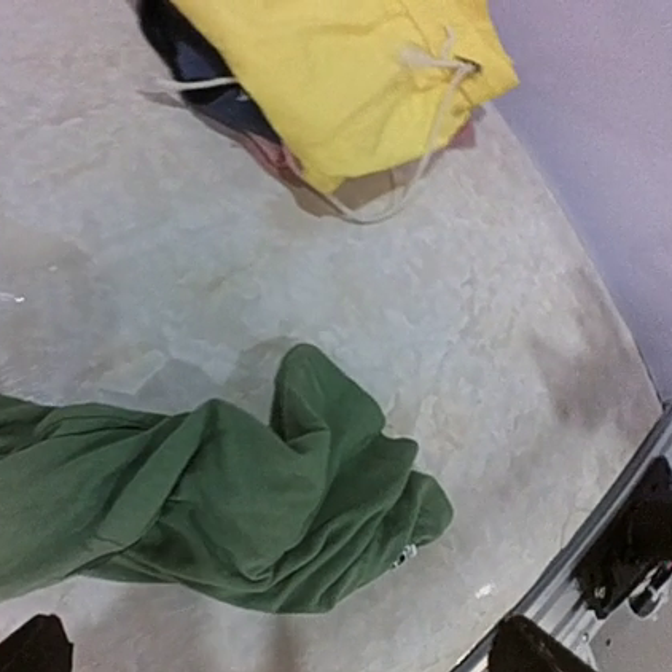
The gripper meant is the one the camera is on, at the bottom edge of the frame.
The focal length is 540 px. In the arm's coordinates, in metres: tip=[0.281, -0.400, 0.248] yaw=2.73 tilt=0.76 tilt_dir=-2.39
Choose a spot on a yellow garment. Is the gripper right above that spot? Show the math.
Yellow garment: at (322, 67)
Spot straight below the gripper: (145, 555)
Error right in the image ≈ 0.089 m
Error up in the image ≈ 0.325 m
Image right, in the arm's axes = (cos(yaw), sin(yaw)) = (cos(2.73), sin(2.73)) = (-0.916, 0.400)
Image up, in the arm's axes = (-sin(yaw), cos(yaw)) = (-0.400, -0.916)
Move = error right × image right + error up × image up = 0.089 × (-0.916, 0.400) + 0.325 × (-0.400, -0.916) = (-0.212, -0.262) m
New position = tip + move = (0.281, -0.400) + (-0.212, -0.262) = (0.069, -0.662) m
Length of the move = √((-0.212)² + (-0.262)²) = 0.337 m
Lined up (within 0.02 m)? 0.337 ≥ 0.02, so no
